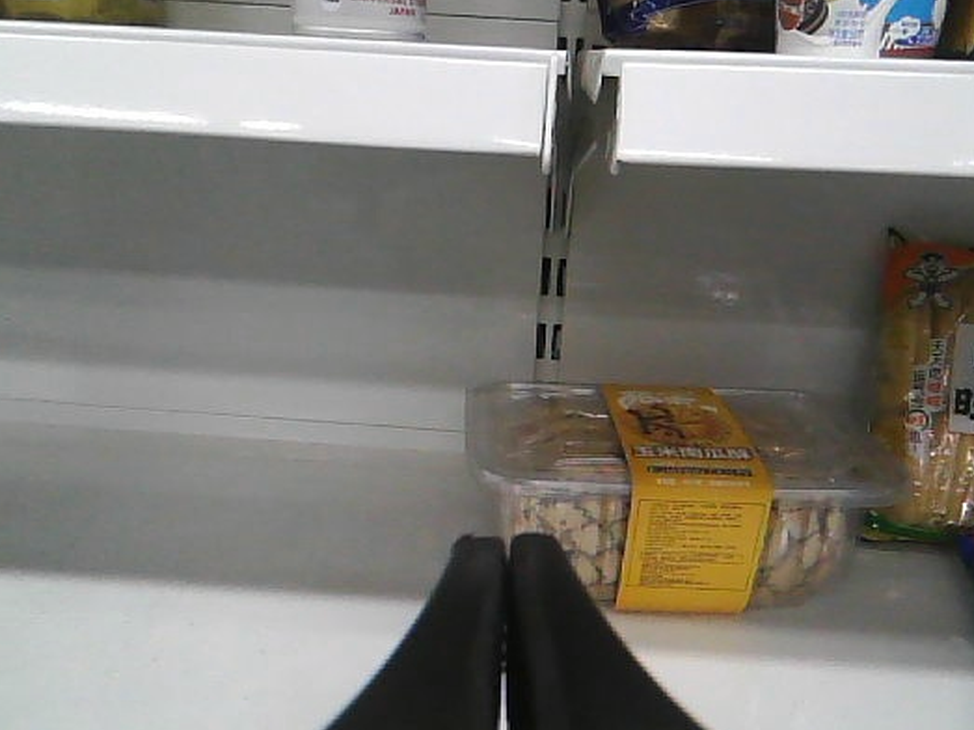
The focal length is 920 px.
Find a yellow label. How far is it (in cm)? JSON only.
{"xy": [699, 475], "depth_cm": 47.3}
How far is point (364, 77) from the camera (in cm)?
28.3
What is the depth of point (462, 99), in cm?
28.2
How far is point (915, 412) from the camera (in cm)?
59.4
